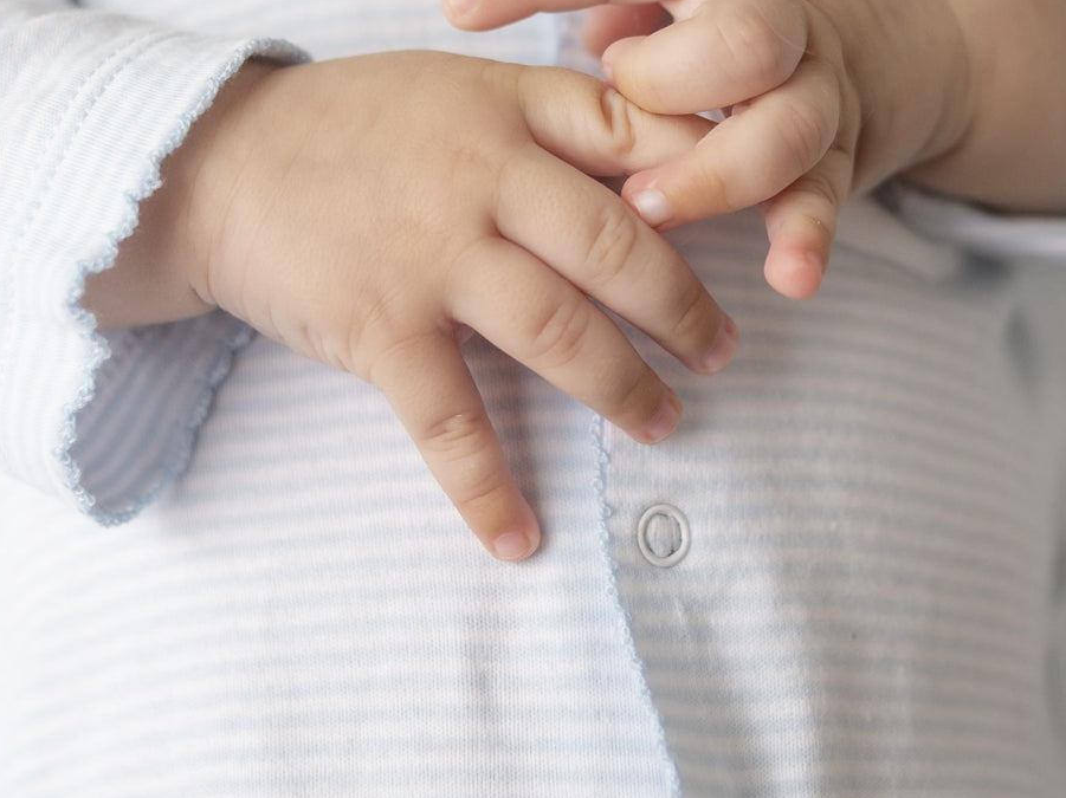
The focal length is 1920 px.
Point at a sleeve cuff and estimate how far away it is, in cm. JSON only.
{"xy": [78, 233], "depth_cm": 30.2}
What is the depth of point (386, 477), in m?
0.321
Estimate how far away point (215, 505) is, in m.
0.328
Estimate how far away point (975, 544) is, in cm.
34.7
